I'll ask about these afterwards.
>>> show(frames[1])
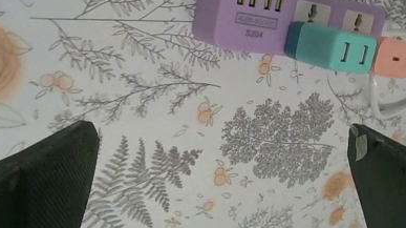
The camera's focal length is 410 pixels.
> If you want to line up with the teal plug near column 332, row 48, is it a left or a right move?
Right.
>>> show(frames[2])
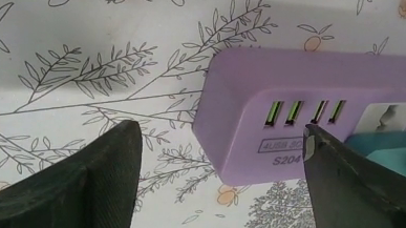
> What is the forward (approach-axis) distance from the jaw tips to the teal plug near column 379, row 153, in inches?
0.3 inches.
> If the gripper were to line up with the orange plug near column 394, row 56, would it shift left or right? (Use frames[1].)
Right.
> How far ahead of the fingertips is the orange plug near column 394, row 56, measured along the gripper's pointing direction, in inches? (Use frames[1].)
4.7 inches.
